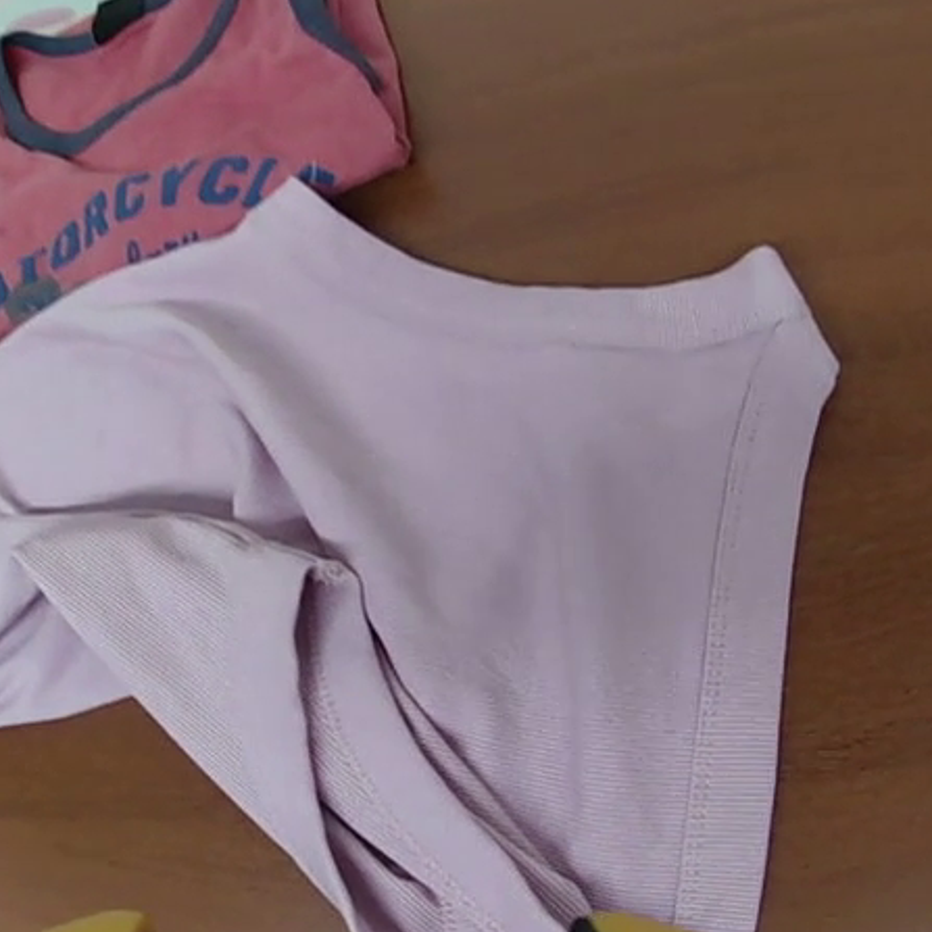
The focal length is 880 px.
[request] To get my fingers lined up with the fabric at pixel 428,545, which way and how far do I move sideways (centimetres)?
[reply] right 1.2 cm
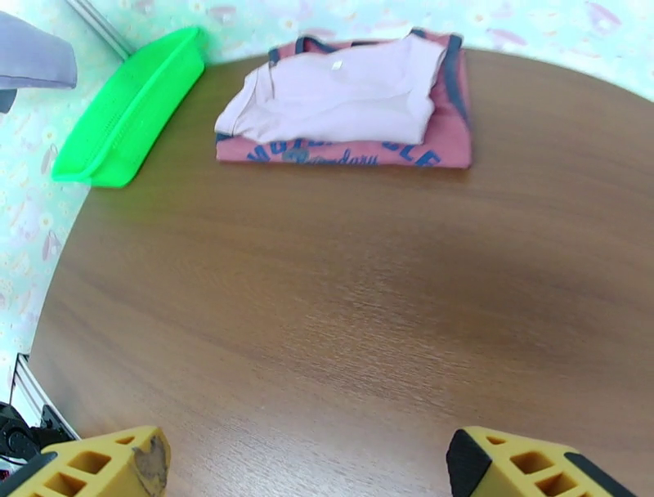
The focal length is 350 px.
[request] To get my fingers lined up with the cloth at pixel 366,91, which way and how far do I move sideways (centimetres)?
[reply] right 5.4 cm
